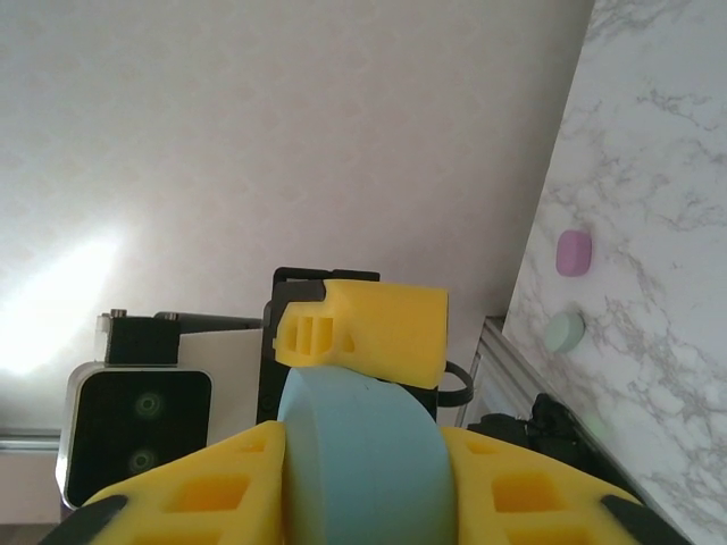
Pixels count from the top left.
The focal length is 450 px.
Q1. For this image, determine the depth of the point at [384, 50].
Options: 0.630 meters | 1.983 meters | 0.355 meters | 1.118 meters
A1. 0.630 meters

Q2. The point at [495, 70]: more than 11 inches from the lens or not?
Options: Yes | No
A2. Yes

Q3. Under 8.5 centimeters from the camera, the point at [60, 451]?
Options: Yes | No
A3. No

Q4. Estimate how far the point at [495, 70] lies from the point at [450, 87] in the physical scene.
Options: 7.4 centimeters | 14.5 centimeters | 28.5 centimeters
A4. 7.4 centimeters

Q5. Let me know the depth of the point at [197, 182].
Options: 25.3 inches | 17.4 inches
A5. 25.3 inches

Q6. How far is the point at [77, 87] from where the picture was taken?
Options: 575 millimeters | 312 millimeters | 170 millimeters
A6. 575 millimeters

